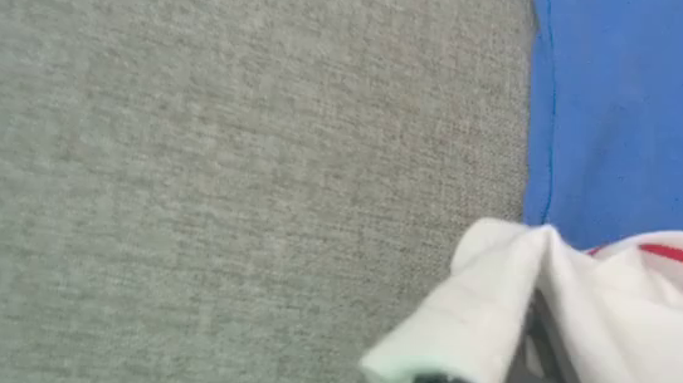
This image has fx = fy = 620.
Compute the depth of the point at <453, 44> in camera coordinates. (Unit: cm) 14.3 centimetres
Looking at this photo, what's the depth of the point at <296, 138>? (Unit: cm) 12.9 centimetres
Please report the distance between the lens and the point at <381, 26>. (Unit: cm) 13.9 centimetres
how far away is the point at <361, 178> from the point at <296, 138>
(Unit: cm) 1.5 centimetres
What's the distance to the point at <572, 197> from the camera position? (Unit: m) 0.138 metres
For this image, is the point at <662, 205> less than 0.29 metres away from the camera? yes
